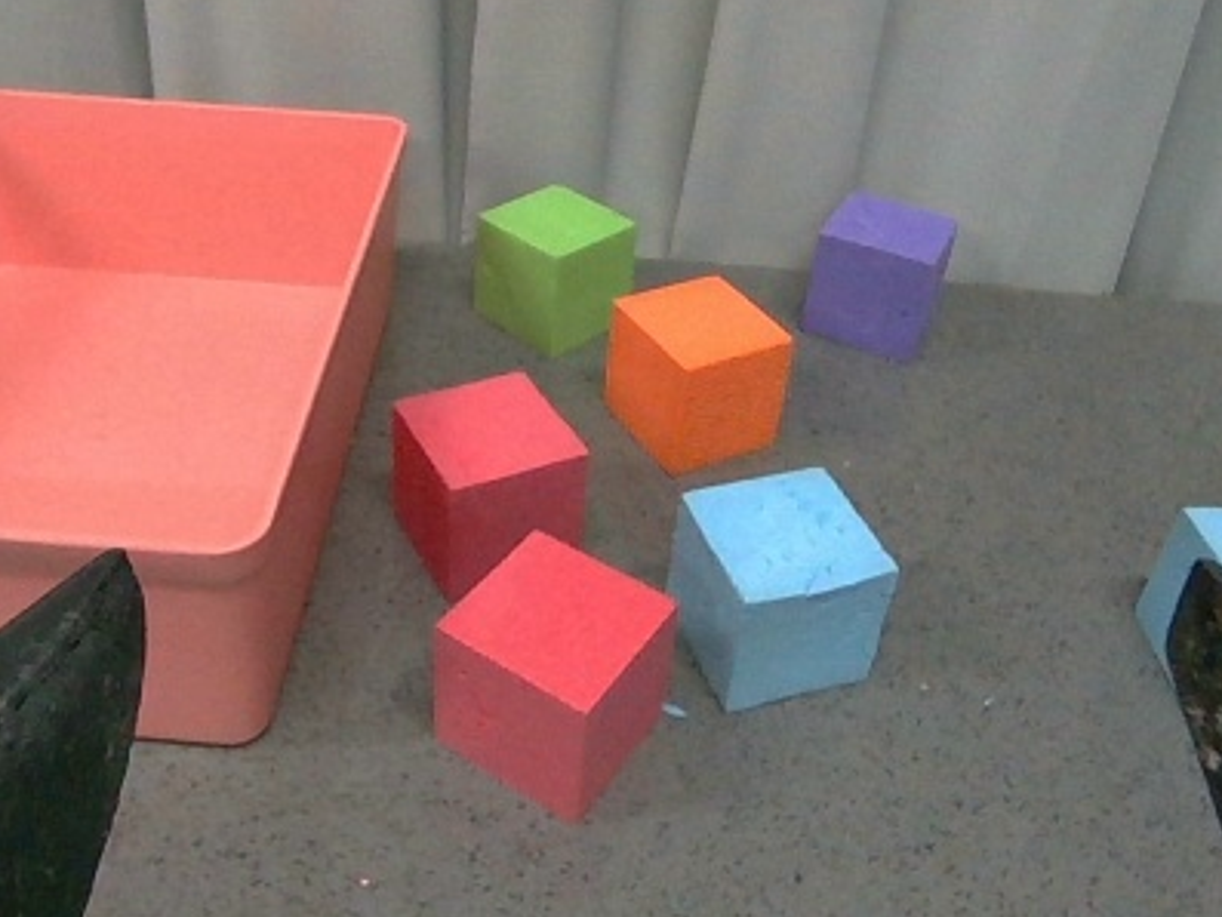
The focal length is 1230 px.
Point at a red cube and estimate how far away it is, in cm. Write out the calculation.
Location: (552, 656)
Edges: (487, 771), (611, 570)
Size in the image = √((611 − 487)² + (771 − 570)²) = 236 px
Actual size ≈ 8.0 cm
Depth = focal length × actual size ÷ size in the image = 1230 × 8.0 ÷ 236 = 41.7 cm
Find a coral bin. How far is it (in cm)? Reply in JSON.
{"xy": [66, 327], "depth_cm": 63.5}
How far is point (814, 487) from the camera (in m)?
0.47
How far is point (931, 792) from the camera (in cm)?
42.7
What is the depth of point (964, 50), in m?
0.67
